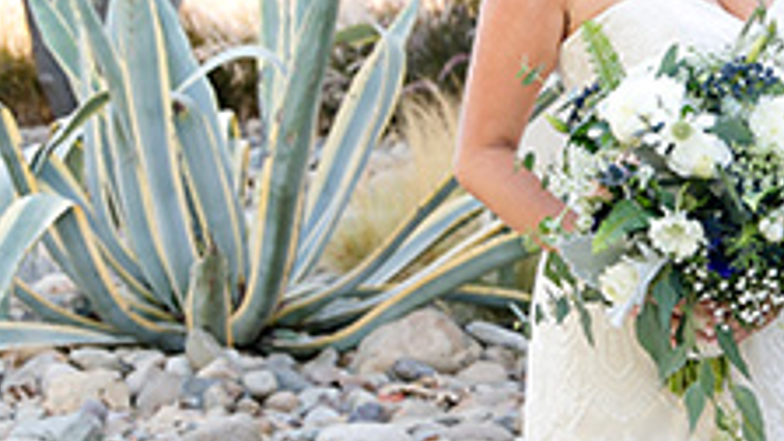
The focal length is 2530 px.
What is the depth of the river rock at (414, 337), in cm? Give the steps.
Edge pixels: (354, 355), (477, 351)
True size ≈ 35.8 cm
Apparent size = sqrt((477 - 354)^2 + (355 - 351)^2) = 123 px
Distance = focal length * true size / apparent size = 2530 * 35.8 / 123 = 736.4 cm
